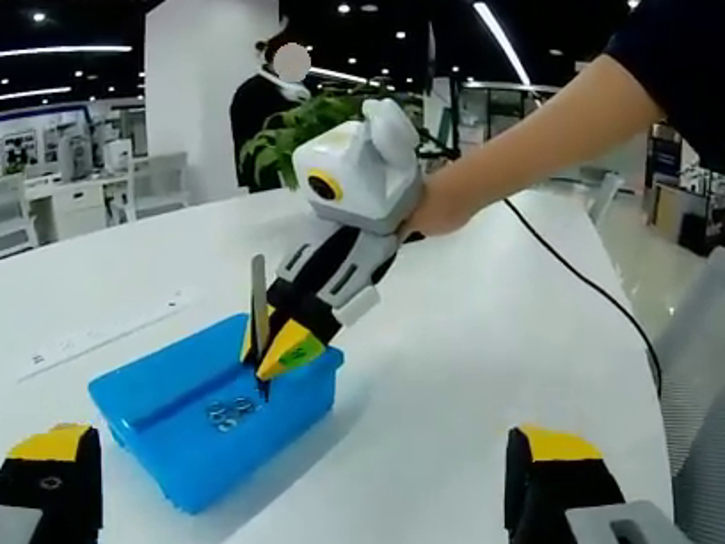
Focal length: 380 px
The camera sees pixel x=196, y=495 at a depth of 17.9 centimetres.
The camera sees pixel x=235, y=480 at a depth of 20.9 centimetres.
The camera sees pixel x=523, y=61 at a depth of 470.9 centimetres.
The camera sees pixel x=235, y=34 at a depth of 281.7 centimetres.
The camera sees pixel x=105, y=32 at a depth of 307.7 centimetres.
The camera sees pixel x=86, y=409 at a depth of 24.7 centimetres.
